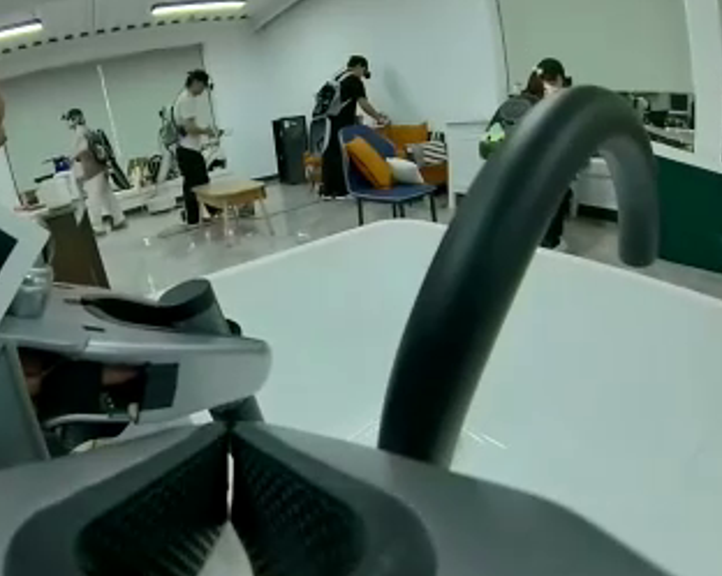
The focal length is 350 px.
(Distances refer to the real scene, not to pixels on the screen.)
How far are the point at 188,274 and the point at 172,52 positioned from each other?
356.3 cm

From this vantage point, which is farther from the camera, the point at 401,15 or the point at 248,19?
the point at 248,19

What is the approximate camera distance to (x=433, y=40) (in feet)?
10.010

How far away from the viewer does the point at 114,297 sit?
145 millimetres

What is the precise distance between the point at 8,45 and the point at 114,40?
1413 mm

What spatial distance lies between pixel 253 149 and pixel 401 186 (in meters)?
3.283

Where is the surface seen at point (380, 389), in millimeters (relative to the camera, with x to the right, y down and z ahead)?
(59, 273, 971)

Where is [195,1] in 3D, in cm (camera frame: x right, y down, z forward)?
(-154.7, -310.9, 273.9)

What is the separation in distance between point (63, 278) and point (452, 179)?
2916 mm

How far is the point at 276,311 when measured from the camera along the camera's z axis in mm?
766

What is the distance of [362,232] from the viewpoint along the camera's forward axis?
919mm

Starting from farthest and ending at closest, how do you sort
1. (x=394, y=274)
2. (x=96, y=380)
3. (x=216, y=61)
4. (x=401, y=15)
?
(x=216, y=61)
(x=401, y=15)
(x=394, y=274)
(x=96, y=380)

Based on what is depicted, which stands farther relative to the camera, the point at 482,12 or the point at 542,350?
the point at 482,12

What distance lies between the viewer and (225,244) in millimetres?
2716

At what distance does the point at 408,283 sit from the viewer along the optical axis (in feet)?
3.141

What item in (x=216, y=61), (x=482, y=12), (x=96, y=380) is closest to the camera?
(x=96, y=380)

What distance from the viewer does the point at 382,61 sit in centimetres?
353.9

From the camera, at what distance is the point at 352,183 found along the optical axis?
207.3cm

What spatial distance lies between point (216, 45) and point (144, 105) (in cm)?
135.7

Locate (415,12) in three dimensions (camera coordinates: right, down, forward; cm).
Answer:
(72.5, -266.5, 302.5)

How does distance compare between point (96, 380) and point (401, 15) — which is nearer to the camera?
point (96, 380)

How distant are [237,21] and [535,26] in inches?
150.87

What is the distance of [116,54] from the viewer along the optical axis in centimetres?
313.5
